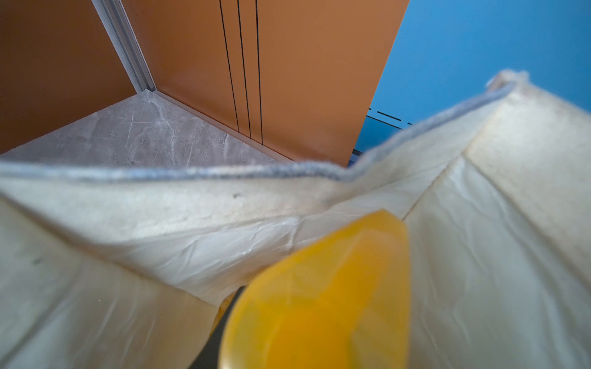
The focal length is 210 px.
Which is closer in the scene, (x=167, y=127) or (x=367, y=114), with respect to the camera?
(x=367, y=114)

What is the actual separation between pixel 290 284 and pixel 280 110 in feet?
1.24

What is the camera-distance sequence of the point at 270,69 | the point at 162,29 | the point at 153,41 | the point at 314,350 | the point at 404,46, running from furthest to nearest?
the point at 153,41, the point at 162,29, the point at 270,69, the point at 404,46, the point at 314,350

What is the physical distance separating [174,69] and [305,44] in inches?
15.13

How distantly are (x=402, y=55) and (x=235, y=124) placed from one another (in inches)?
15.10

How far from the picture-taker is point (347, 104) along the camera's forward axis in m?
0.33

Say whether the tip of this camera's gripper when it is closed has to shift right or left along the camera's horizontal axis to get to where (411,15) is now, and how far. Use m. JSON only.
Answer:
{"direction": "right", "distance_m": 0.135}

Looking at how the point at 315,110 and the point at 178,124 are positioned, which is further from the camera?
the point at 178,124

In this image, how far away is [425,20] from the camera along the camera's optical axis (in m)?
0.23

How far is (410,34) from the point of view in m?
0.24

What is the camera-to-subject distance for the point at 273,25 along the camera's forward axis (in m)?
0.32

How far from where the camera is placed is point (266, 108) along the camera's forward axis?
0.43 meters

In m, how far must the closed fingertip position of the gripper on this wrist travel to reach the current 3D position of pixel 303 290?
0.03

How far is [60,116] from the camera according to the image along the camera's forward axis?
1.593 ft

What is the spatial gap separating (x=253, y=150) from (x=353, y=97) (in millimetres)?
236

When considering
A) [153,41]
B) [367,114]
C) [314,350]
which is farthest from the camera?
[153,41]

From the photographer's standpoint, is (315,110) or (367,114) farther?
(315,110)

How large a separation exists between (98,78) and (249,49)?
43.9 centimetres

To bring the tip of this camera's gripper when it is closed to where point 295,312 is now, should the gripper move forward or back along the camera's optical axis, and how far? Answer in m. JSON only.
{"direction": "back", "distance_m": 0.035}

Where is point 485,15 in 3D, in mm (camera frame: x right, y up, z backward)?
(193, 151, -202)

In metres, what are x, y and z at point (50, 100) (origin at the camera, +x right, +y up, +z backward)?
(-0.536, 0.167, -0.462)

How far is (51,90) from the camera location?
459 mm

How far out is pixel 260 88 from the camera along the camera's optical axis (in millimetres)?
409

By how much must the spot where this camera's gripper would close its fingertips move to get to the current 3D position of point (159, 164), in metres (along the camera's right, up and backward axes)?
(-0.264, 0.082, -0.327)

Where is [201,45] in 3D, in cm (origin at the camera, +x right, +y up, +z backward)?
(-17.9, 25.7, -42.4)

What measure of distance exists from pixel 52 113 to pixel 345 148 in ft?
2.16

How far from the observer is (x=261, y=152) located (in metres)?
0.46
